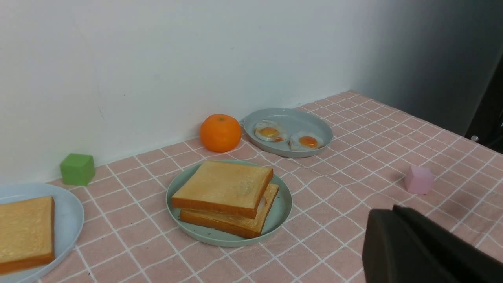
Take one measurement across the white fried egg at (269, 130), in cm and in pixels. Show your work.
True span ≈ 6.9 cm
Endpoints: (253, 129), (285, 132)
Span in the image = √((285 − 253)² + (132 − 129)²) = 32 px
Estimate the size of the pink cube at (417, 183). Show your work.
True span ≈ 4.8 cm
Endpoints: (416, 193), (421, 167)
Span in the image = √((421 − 416)² + (193 − 167)²) = 26 px
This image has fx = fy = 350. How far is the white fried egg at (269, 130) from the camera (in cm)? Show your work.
Depth = focal length × true span ÷ span in the image = 350 × 6.9 ÷ 32 = 75.5 cm
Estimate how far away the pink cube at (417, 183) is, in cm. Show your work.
Depth = focal length × true span ÷ span in the image = 350 × 4.8 ÷ 26 = 64.6 cm
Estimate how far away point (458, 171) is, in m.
0.733
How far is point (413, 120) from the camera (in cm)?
94.1
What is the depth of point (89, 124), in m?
0.573
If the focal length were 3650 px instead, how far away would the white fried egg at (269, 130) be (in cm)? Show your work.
Depth = focal length × true span ÷ span in the image = 3650 × 6.9 ÷ 32 = 787.0 cm
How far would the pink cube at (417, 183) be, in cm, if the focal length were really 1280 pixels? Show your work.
Depth = focal length × true span ÷ span in the image = 1280 × 4.8 ÷ 26 = 236.3 cm
